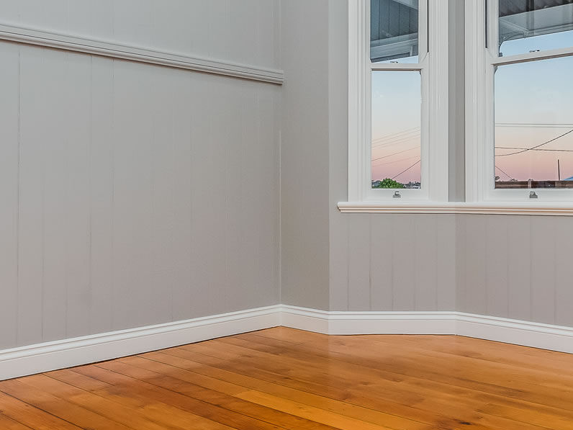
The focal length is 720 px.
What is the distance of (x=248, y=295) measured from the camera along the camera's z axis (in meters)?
4.41

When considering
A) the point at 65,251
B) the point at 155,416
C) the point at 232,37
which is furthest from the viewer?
the point at 232,37

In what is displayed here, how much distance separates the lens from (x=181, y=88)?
398 centimetres

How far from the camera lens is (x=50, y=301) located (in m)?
3.42

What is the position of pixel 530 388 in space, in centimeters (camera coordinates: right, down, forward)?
(106, 75, 319)

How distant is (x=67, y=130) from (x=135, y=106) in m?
0.43

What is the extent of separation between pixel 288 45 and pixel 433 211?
138 cm

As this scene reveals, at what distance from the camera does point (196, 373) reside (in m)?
3.45

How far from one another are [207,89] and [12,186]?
4.32 ft

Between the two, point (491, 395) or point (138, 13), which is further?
point (138, 13)

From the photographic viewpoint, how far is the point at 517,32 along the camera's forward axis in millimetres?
4076

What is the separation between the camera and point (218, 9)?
4.18m

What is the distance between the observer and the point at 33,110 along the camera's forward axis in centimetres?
332

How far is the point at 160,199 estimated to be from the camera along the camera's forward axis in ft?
12.8

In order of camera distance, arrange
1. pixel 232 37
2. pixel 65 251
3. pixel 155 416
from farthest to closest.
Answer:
pixel 232 37 > pixel 65 251 > pixel 155 416

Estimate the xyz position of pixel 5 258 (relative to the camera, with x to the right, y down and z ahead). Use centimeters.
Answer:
(-128, 19, 324)

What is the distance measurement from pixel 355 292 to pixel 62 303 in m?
1.72

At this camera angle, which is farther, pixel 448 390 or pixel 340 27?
pixel 340 27

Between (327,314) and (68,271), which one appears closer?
(68,271)

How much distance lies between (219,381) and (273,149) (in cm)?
171

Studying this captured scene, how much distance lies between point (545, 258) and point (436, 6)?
1.60 metres

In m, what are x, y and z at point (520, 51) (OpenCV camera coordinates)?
(1.33, -0.93, 4.05)

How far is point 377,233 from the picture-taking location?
4311 mm
